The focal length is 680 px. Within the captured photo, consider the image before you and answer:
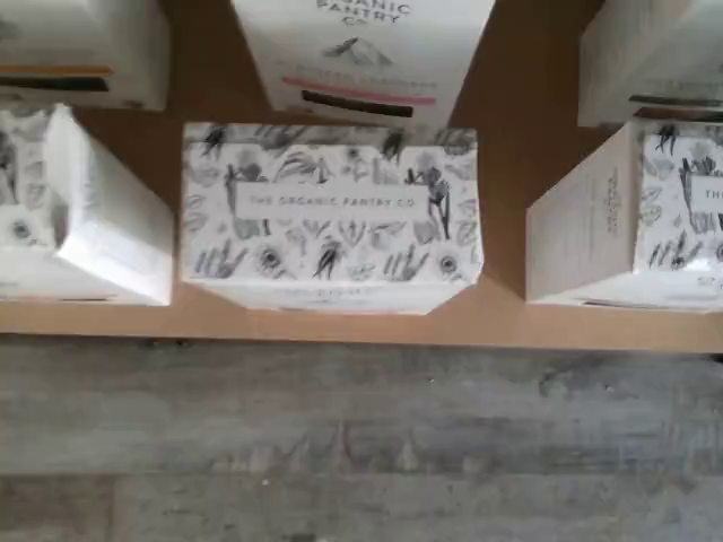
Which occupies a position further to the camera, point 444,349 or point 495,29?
point 444,349

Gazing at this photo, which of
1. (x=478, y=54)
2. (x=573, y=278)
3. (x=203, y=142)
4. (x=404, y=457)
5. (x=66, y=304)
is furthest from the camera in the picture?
(x=404, y=457)

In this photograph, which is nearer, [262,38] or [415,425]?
[262,38]

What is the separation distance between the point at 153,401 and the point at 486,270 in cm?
26.3

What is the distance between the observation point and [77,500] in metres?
0.50

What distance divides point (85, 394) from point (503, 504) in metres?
0.32

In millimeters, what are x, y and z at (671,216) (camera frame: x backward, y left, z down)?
(-273, -120, -27)

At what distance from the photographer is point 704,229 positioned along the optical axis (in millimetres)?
273

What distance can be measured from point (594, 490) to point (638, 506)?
0.03m

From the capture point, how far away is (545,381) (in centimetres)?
52.1

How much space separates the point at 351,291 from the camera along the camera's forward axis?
0.967ft

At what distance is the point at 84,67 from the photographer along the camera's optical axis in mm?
397

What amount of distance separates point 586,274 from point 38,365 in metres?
0.40

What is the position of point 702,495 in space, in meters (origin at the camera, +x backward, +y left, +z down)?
(-0.513, -0.247, 0.158)

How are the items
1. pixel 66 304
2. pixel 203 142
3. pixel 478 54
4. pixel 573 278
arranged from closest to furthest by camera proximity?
1. pixel 203 142
2. pixel 573 278
3. pixel 66 304
4. pixel 478 54

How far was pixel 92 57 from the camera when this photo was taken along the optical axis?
1.265 feet

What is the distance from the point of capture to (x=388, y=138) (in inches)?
10.90

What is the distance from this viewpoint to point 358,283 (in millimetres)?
274

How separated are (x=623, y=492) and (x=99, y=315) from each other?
393 millimetres

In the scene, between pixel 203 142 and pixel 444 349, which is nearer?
pixel 203 142

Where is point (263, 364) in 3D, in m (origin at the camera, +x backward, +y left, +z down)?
(-0.516, 0.082, 0.061)

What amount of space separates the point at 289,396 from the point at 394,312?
0.13 m

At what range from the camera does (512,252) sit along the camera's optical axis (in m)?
0.46
